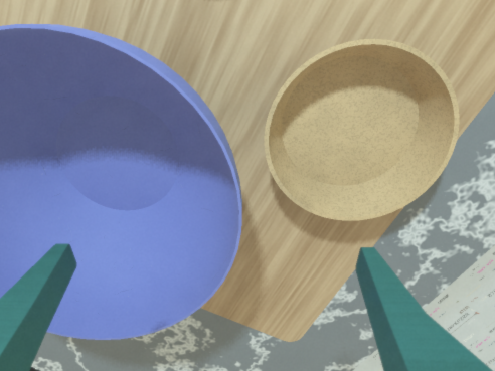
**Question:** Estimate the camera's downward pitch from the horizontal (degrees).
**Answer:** approx. 64 deg

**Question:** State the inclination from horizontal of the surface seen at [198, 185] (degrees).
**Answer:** approx. 43 deg

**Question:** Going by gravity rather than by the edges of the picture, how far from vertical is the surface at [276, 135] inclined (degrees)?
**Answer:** approx. 20 deg

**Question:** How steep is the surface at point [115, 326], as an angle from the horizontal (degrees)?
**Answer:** approx. 87 deg

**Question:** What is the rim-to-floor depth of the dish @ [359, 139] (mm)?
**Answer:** approx. 28 mm

